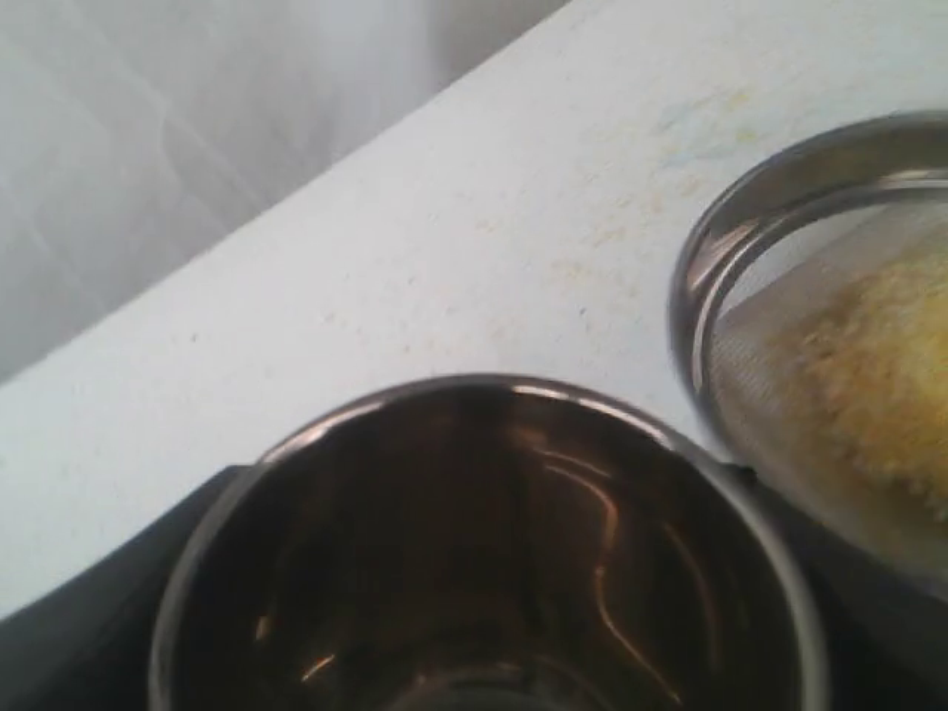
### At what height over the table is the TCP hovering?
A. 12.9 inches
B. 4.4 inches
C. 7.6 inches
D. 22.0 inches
C

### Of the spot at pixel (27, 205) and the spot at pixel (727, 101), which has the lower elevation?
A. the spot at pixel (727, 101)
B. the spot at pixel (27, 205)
A

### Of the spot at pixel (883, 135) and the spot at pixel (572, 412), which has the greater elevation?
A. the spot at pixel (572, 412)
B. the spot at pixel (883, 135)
A

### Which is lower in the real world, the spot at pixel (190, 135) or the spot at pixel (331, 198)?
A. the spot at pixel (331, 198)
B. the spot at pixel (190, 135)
A

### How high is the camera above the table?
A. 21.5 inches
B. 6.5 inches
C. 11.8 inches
C

